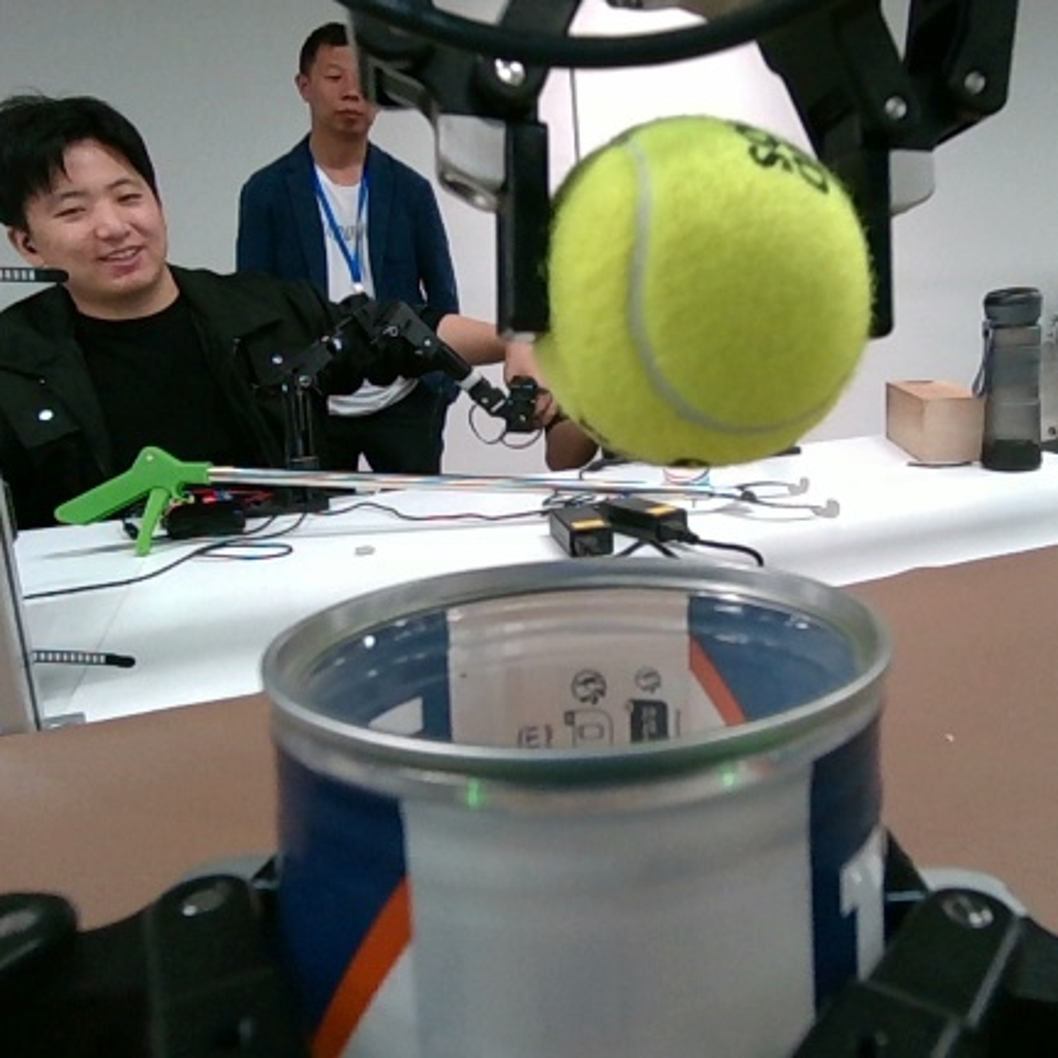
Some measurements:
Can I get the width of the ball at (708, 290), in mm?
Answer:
Best guess: 67mm.
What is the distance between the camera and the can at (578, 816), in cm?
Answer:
8.3cm.
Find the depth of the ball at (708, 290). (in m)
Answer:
About 0.189m from the camera.
